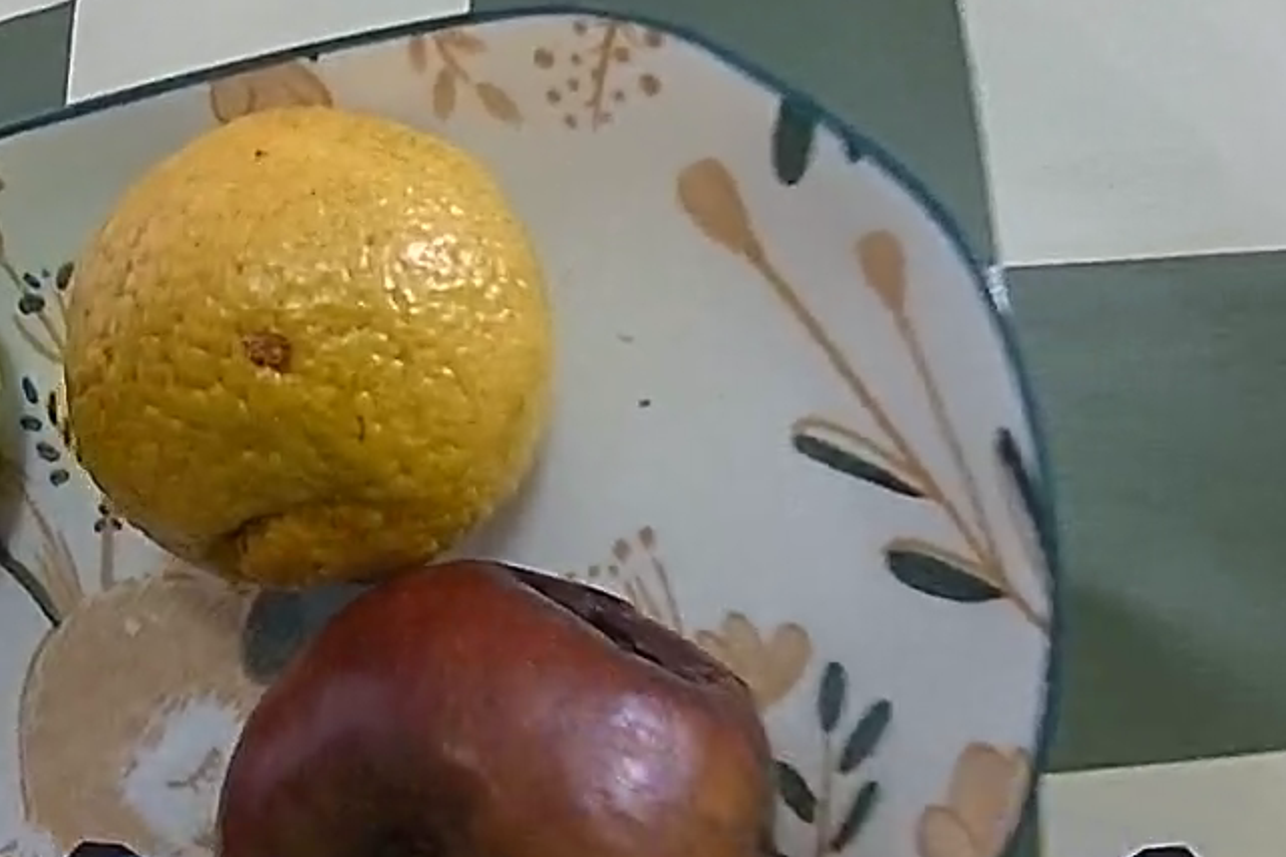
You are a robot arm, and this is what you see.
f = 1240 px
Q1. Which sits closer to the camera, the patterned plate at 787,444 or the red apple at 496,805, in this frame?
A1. It looks like the red apple is nearer.

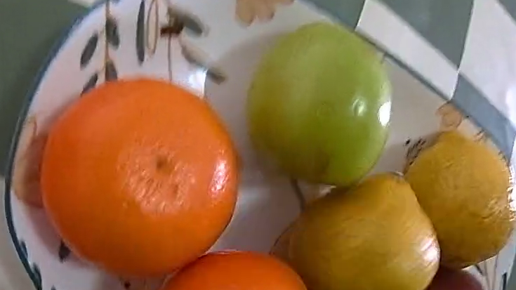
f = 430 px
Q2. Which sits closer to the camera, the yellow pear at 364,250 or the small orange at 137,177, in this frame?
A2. It looks like the small orange is nearer.

